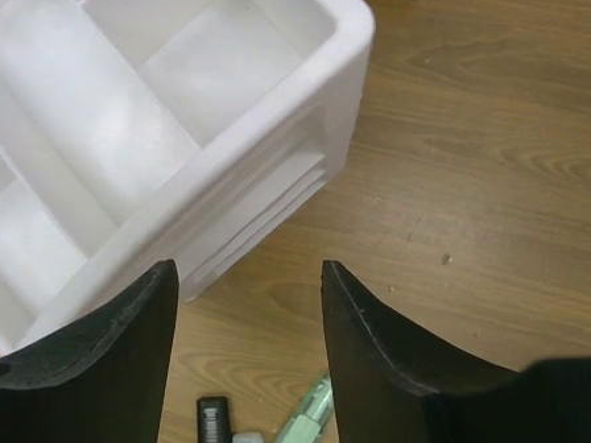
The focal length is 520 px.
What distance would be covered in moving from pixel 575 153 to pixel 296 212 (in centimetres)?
21.4

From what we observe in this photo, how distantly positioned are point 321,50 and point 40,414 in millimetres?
112

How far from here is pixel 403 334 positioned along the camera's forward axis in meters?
0.093

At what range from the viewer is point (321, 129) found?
0.675 feet

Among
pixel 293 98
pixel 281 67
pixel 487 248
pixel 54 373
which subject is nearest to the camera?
pixel 54 373

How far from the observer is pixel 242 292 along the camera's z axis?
40.5 centimetres

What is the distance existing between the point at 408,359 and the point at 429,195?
13.07 inches

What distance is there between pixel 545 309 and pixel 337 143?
232 millimetres

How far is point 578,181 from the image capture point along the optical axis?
39.3cm

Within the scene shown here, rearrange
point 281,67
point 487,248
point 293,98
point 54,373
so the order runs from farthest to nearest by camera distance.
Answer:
point 487,248
point 281,67
point 293,98
point 54,373

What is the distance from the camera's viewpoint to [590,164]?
0.393 m

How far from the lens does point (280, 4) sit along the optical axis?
0.174 meters

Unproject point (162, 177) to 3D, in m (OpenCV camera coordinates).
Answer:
(-0.053, -0.018, 0.202)

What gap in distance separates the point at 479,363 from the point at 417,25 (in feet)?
1.228

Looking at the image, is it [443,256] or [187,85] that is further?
[443,256]

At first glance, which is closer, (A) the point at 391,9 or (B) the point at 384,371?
(B) the point at 384,371

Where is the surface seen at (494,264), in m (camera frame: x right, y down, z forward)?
(0.148, 0.032, 0.395)

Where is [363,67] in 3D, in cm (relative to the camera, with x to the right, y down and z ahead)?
(2.1, -4.8, 16.2)

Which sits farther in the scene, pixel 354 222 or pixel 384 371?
pixel 354 222

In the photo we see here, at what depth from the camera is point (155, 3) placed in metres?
0.177

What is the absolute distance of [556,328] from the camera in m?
0.391

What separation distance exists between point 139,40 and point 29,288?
0.354 feet

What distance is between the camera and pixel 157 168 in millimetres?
202
